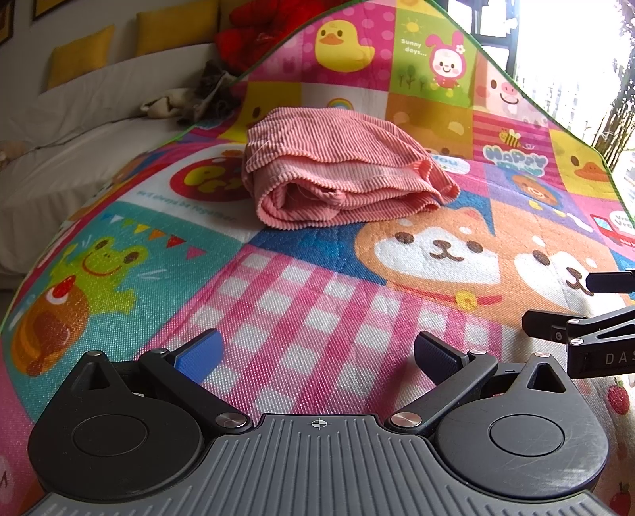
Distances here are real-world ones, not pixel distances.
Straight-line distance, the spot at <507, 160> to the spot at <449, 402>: 23.7in.
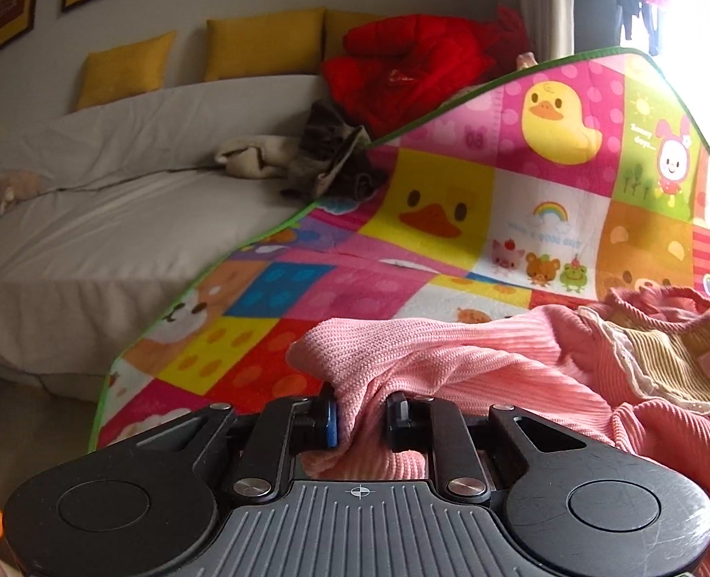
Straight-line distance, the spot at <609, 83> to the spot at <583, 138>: 4.1in.
